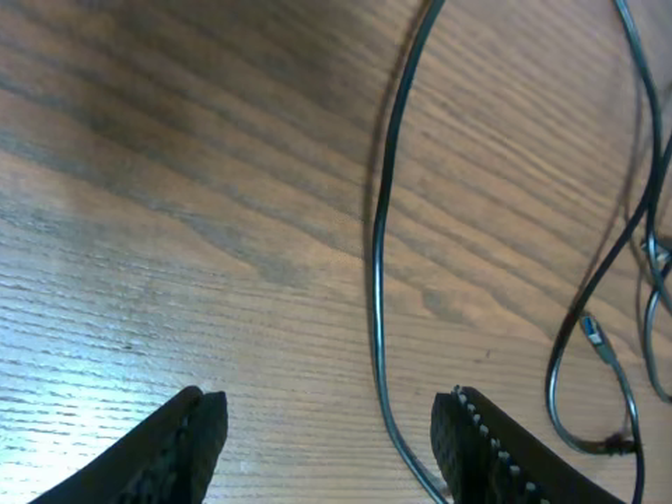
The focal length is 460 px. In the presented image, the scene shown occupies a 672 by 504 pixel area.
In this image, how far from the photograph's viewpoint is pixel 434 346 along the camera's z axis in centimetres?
22.2

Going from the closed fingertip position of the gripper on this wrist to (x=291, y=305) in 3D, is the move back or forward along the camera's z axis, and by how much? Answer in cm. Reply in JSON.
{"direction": "forward", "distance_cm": 8.9}

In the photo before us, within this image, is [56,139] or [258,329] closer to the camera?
[56,139]

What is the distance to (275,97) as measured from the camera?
0.547ft

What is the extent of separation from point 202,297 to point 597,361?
9.84 inches

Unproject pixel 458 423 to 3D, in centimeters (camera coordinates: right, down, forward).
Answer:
(2.4, 3.4, 8.9)

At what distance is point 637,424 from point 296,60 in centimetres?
32.4

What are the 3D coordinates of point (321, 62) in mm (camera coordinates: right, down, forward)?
(-6, -72, 172)

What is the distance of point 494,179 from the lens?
22.1cm

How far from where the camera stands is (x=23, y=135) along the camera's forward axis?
13.4cm

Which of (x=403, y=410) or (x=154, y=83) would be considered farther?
(x=403, y=410)

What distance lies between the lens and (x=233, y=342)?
17.5cm

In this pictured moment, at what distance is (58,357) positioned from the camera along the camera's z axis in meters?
0.149

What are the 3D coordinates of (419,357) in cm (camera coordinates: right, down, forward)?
(4.0, 5.1, 21.9)

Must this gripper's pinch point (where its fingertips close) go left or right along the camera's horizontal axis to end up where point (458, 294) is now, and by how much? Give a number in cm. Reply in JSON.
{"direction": "right", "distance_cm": 6.2}

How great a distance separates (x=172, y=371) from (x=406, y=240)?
111 mm

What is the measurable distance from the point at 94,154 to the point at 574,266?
246mm

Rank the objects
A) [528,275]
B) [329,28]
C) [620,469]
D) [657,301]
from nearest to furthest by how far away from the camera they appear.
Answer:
[329,28] → [528,275] → [657,301] → [620,469]

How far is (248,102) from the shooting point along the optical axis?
0.163 m

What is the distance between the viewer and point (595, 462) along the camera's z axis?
30.6cm

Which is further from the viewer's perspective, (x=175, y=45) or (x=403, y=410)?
(x=403, y=410)

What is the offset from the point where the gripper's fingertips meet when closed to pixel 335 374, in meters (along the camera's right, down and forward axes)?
(0.002, 0.020, 0.104)

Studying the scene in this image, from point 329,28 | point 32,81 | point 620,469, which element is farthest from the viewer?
point 620,469

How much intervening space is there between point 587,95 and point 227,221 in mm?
202

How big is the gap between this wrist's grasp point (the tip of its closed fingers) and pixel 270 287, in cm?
8.9

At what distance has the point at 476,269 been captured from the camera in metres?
0.226

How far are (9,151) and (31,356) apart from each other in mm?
65
